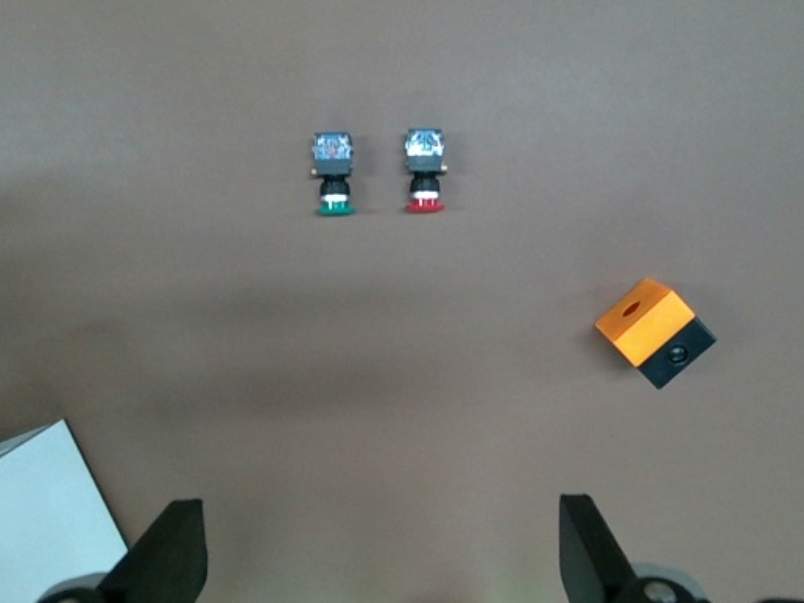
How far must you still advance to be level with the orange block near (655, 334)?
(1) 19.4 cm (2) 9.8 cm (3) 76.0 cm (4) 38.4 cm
(4)
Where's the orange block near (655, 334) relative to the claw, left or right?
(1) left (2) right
(2)
